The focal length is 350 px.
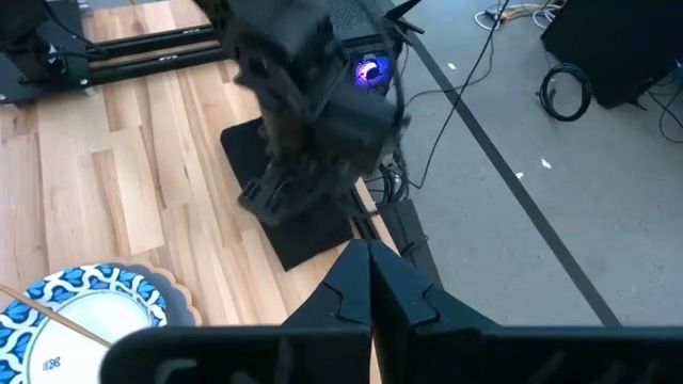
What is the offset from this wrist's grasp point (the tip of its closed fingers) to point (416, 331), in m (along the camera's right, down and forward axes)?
(0.003, 0.005, -0.047)

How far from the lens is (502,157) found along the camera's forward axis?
65.42 inches

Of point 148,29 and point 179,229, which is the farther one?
point 148,29

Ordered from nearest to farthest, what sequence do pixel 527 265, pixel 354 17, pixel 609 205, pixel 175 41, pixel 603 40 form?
pixel 175 41, pixel 354 17, pixel 527 265, pixel 609 205, pixel 603 40

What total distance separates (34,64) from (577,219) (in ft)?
6.160

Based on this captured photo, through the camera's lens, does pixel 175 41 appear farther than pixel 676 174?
No

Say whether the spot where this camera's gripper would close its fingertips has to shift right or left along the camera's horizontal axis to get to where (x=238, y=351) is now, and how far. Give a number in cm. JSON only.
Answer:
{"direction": "left", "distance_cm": 2.1}

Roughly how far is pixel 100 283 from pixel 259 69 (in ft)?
1.059

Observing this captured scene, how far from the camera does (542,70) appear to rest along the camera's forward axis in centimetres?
198.0

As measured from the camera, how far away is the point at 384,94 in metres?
1.212

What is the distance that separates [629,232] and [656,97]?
99.0 centimetres

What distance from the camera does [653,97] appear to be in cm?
198.5

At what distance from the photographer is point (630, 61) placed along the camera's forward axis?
1.732 m

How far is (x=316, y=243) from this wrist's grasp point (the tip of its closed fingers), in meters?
0.382

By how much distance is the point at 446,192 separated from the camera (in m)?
1.532

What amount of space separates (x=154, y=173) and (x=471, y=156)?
145.3cm

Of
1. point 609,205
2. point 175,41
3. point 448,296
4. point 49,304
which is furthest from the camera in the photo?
point 609,205

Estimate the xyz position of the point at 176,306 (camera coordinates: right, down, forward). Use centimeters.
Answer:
(-19.4, 13.2, 41.7)

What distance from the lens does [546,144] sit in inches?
68.35

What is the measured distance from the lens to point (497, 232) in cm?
147.8

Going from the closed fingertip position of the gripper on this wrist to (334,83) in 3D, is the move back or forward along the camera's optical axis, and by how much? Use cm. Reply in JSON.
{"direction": "forward", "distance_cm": 20.2}

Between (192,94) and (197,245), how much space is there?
0.880ft

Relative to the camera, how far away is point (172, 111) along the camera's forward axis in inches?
22.13

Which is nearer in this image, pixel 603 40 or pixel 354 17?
pixel 354 17

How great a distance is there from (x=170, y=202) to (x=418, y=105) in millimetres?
1486

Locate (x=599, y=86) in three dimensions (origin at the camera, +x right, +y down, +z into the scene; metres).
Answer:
(1.441, -0.606, 1.902)

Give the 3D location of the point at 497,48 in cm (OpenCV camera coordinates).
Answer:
(93.4, -86.7, 202.2)
